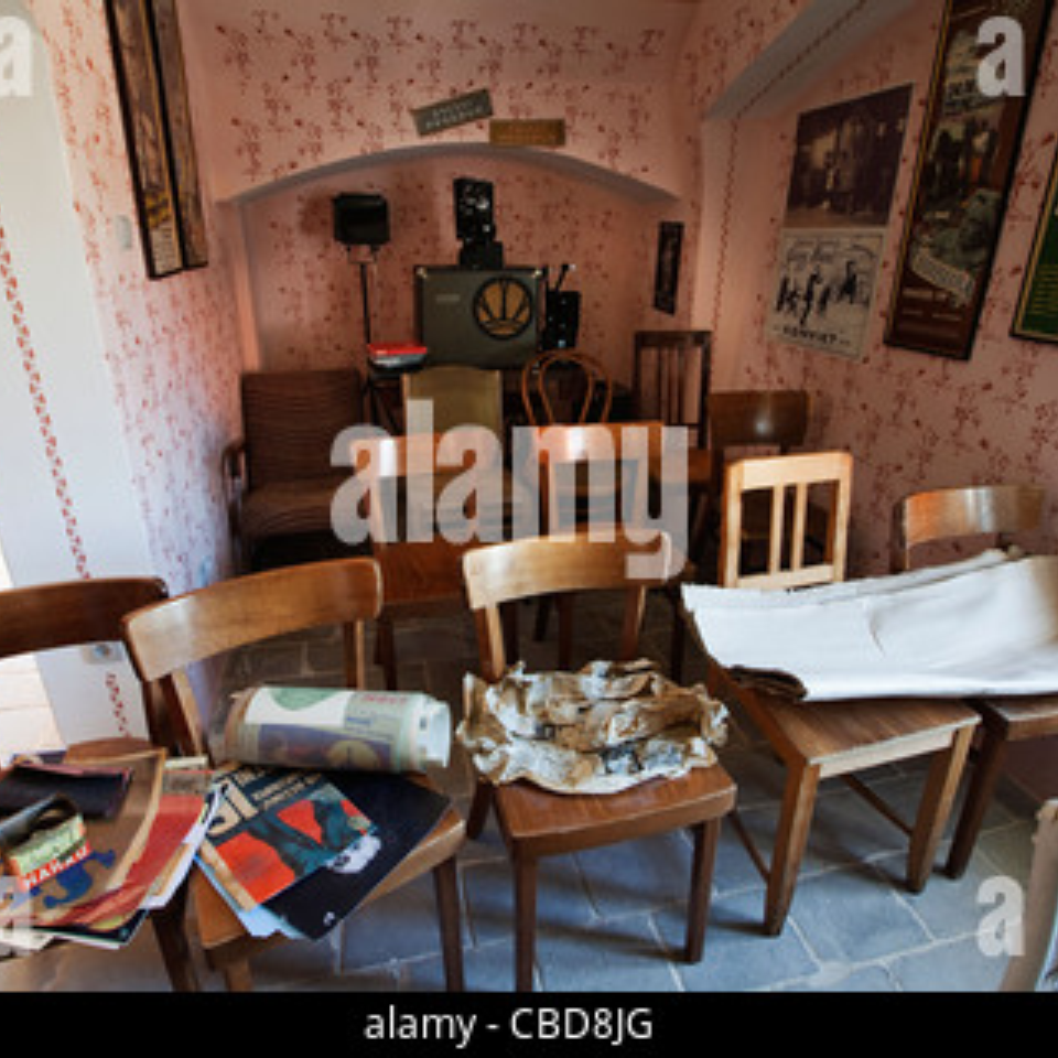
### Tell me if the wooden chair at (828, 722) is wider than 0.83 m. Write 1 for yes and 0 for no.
0

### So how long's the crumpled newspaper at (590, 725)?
0.48 m

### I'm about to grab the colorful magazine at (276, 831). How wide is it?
0.23 m

